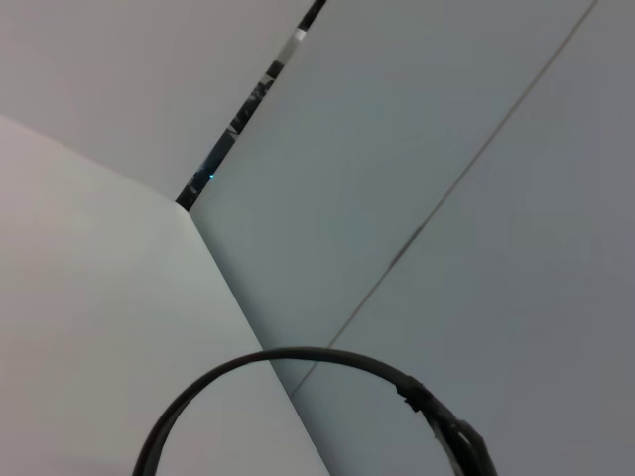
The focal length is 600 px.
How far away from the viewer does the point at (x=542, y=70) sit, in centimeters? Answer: 51.1 centimeters
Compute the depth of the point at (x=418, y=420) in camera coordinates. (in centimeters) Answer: 46.8 centimeters
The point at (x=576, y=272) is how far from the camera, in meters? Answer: 0.423 meters
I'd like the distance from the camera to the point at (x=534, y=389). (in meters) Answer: 0.412 meters
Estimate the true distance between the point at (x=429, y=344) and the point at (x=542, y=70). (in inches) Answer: 9.8 inches
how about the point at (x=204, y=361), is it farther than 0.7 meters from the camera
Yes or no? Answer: no
